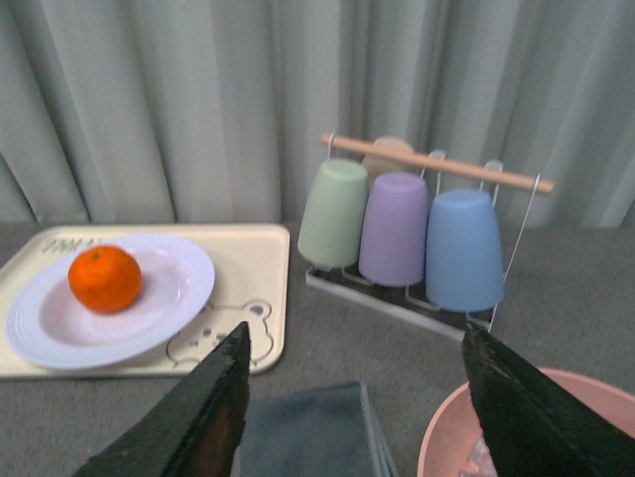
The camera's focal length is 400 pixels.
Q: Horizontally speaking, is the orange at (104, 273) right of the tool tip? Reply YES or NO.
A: NO
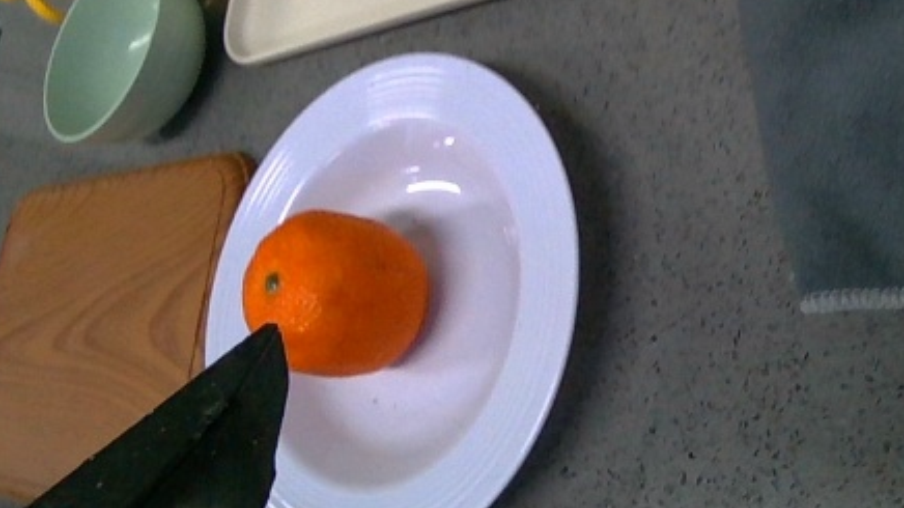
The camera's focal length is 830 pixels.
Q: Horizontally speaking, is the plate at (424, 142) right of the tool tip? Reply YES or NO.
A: NO
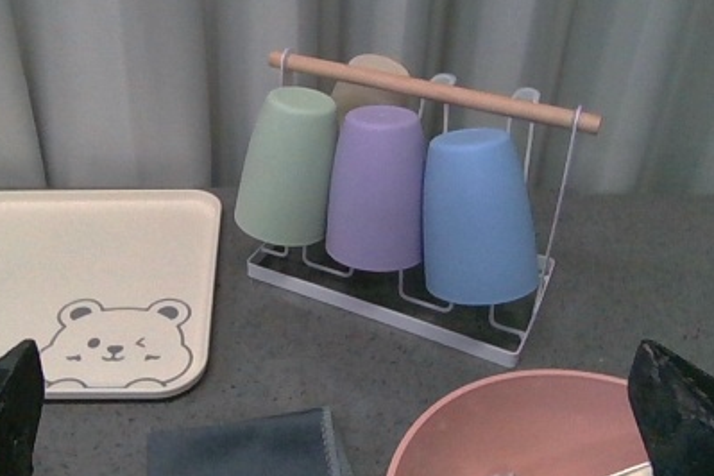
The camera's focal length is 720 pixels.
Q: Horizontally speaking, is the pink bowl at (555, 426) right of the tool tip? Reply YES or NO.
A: YES
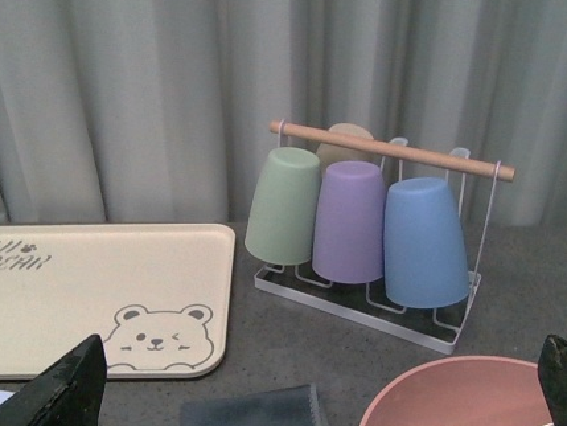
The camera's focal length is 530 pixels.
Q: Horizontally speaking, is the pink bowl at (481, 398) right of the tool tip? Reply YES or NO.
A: YES
